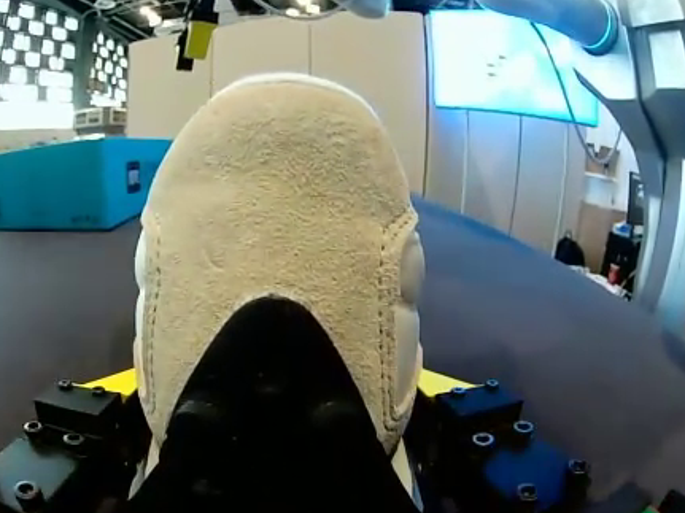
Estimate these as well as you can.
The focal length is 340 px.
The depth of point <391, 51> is 196 cm.
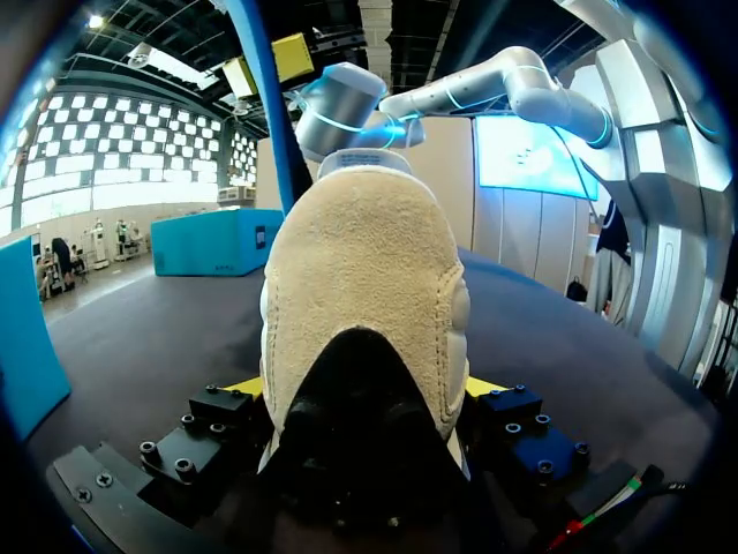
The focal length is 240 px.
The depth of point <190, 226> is 43 cm.
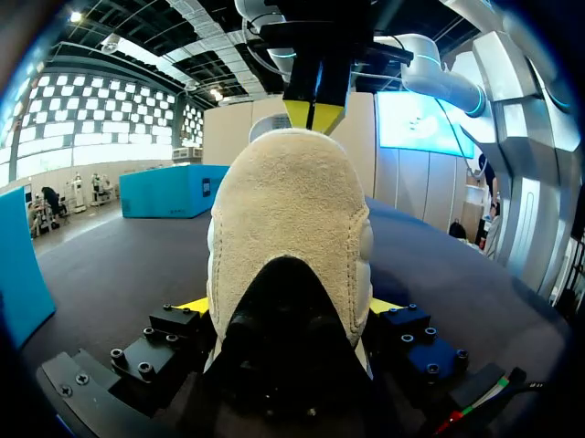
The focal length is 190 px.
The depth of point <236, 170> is 8 cm.
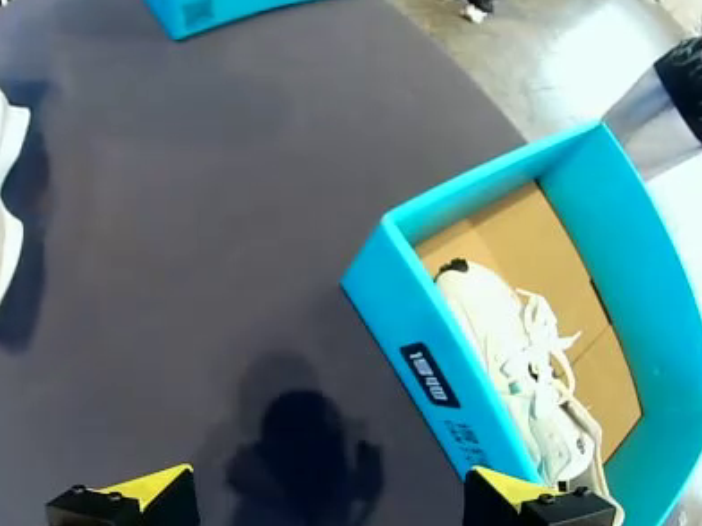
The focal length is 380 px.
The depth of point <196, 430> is 29 cm.
